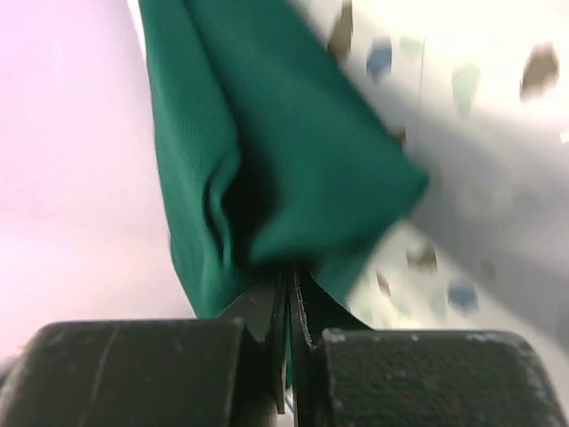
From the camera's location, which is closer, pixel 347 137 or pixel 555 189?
pixel 555 189

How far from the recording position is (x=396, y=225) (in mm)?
162

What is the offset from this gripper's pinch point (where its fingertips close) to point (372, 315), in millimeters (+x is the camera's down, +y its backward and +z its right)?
(40, -62, 50)

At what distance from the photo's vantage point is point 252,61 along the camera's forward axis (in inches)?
6.02

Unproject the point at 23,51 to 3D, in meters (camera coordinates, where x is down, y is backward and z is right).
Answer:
(-0.253, -0.521, -0.404)

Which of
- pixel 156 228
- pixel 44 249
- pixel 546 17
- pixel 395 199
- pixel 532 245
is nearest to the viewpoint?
pixel 546 17

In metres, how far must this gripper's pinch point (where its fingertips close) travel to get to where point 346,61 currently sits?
0.091

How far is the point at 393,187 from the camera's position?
0.446 ft

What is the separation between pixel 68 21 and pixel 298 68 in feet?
1.864

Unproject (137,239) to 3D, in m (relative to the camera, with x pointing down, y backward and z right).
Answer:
(0.044, -0.743, -0.329)

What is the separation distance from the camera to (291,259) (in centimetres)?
13.0

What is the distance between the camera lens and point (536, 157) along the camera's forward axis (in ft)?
0.326

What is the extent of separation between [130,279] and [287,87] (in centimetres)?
74.5

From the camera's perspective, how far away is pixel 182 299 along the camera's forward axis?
873 mm

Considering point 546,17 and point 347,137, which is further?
point 347,137

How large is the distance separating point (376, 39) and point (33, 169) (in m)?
0.659

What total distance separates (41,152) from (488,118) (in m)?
0.688

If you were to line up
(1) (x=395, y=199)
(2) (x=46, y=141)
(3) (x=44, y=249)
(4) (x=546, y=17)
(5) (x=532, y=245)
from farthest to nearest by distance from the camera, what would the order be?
1. (3) (x=44, y=249)
2. (2) (x=46, y=141)
3. (1) (x=395, y=199)
4. (5) (x=532, y=245)
5. (4) (x=546, y=17)

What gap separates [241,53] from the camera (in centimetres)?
15.5

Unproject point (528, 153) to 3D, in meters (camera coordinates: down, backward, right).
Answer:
(-0.019, -0.101, 0.069)

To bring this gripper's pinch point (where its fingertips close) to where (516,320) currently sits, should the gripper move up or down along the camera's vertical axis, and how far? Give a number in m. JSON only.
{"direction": "down", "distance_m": 0.019}

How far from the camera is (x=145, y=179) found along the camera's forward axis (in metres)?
0.697

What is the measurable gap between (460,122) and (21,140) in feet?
2.227

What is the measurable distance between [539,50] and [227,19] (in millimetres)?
127

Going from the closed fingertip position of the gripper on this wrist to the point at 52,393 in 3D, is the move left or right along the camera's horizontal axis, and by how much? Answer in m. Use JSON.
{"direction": "left", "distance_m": 0.019}

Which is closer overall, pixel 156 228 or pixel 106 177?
pixel 106 177

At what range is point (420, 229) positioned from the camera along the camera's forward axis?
150mm
